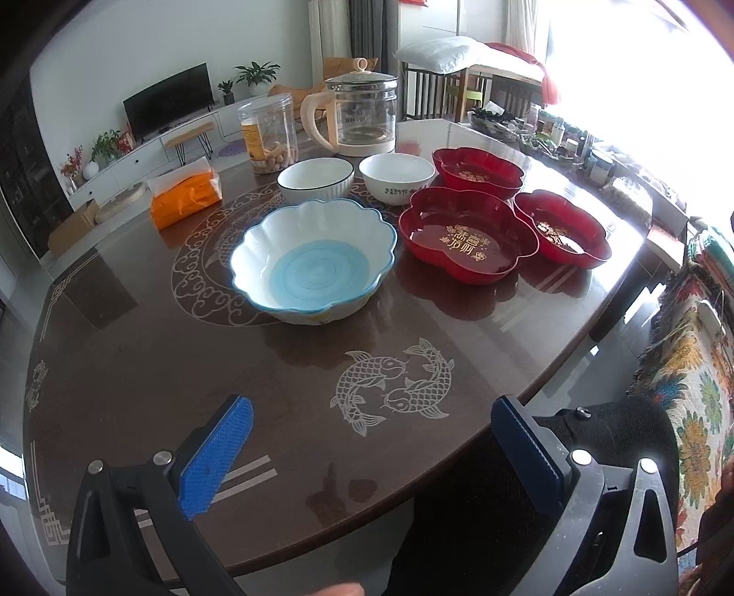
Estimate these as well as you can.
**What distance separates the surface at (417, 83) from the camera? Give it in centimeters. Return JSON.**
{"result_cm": 176.6}

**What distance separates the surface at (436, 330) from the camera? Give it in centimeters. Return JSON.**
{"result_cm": 27.6}

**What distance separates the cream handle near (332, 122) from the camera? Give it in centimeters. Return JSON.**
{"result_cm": 47.8}

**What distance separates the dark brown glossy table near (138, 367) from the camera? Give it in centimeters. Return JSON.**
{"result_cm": 24.9}

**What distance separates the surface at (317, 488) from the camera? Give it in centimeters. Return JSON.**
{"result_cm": 19.1}

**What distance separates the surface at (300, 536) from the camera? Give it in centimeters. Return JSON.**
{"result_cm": 16.5}

